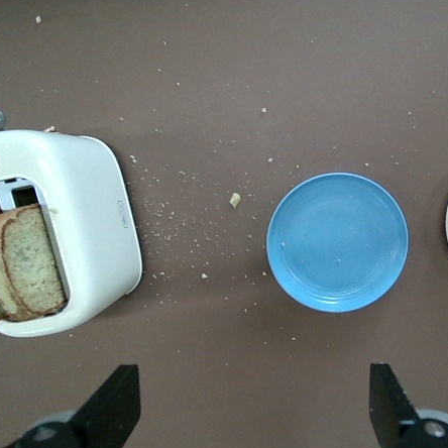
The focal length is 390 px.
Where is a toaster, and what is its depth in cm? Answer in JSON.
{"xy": [13, 169], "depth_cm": 39.6}
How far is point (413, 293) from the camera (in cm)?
57.8
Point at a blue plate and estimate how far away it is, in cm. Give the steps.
Pixel: (336, 239)
Endpoints: (266, 242), (408, 242)
Size in pixels = 408 - 266 = 142 px
True size: about 19.7 cm
Distance from the camera = focal length * true size / size in pixels = 390 * 19.7 / 142 = 54.1 cm
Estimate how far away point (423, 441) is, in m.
0.099
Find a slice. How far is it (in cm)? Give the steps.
Pixel: (22, 272)
Endpoints: (6, 213), (35, 317)
Size in pixels = sqrt((35 - 6)^2 + (317 - 213)^2) = 108 px
True size: about 10.2 cm
Distance from the camera = focal length * true size / size in pixels = 390 * 10.2 / 108 = 36.8 cm
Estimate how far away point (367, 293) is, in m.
0.561
